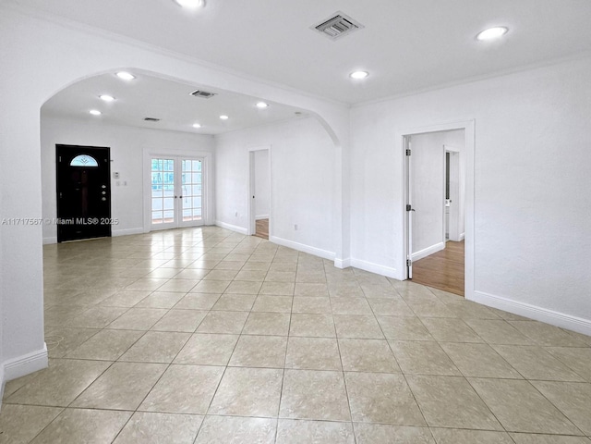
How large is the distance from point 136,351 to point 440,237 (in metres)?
5.40

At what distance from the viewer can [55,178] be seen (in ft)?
21.7

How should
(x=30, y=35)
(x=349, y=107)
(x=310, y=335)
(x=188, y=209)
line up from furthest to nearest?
(x=188, y=209)
(x=349, y=107)
(x=310, y=335)
(x=30, y=35)

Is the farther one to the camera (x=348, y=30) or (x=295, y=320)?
(x=295, y=320)

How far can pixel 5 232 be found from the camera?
2059 mm

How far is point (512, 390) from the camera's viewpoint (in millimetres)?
2109

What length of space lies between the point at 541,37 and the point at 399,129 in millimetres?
1821

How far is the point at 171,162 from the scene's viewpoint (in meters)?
8.32

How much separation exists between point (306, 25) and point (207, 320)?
2708 millimetres

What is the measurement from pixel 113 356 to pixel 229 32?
105 inches

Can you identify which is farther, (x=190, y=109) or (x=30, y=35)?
(x=190, y=109)

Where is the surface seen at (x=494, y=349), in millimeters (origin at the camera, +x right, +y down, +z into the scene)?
(1624, 1036, 2637)

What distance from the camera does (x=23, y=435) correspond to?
5.68ft

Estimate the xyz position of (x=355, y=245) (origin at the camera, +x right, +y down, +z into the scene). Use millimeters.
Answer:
(926, 366, 5020)

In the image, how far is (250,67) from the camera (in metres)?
3.21

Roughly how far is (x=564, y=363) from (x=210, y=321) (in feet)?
9.68

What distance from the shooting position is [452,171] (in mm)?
6969

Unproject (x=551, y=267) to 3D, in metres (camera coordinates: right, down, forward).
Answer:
(2.46, 0.44, 3.10)

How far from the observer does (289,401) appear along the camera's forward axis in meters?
2.01

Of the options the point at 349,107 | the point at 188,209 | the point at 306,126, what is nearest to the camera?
the point at 349,107

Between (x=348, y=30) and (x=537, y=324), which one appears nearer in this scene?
(x=348, y=30)

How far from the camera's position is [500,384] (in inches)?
85.7

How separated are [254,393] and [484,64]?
3.51 metres
